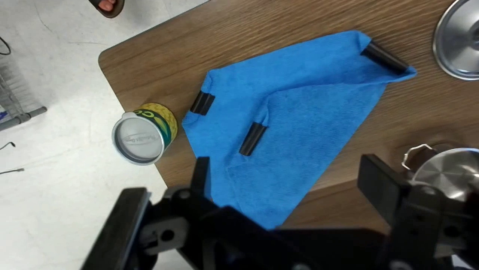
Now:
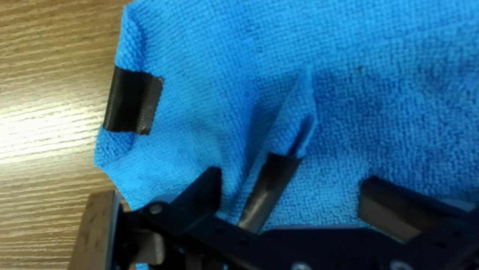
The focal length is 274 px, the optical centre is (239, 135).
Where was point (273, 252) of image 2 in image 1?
on the gripper
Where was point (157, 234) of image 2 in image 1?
on the gripper
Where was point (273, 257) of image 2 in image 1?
on the gripper
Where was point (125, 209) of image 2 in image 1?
on the gripper
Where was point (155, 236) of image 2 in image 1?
on the gripper
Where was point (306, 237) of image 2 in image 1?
on the gripper
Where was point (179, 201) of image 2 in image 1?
on the gripper
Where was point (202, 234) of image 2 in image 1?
on the gripper
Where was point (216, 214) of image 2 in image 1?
on the gripper
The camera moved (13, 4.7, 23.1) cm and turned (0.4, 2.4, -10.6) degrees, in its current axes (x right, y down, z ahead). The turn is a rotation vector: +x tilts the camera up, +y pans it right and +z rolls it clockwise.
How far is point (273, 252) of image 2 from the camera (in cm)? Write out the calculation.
Match in image 1: it moves with the camera, so can't triangulate
Depth ≈ 7.5 cm
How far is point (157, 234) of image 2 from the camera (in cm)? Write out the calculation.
Match in image 1: it moves with the camera, so can't triangulate
Depth ≈ 10.2 cm
